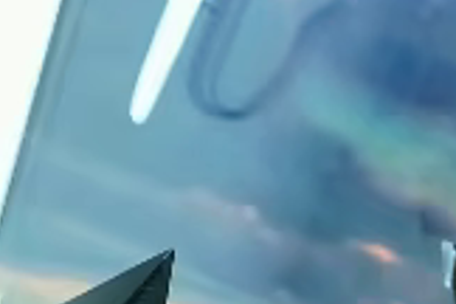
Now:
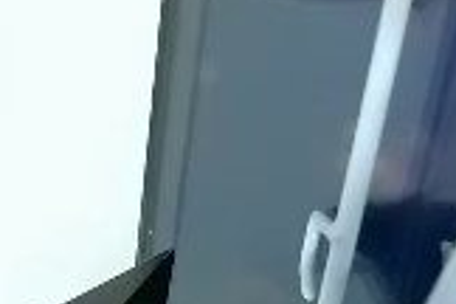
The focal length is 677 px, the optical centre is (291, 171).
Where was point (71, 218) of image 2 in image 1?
out of view
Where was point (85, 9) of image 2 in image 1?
out of view
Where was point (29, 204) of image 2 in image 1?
out of view
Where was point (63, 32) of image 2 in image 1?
out of view
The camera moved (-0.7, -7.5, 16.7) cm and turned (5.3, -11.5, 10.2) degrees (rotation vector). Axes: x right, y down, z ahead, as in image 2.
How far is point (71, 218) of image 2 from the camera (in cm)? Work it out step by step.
In image 1: out of view, so can't triangulate
Depth by eye ≈ 24.4 cm
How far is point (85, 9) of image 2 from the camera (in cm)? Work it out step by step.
In image 1: out of view, so can't triangulate
Depth by eye ≈ 22.2 cm
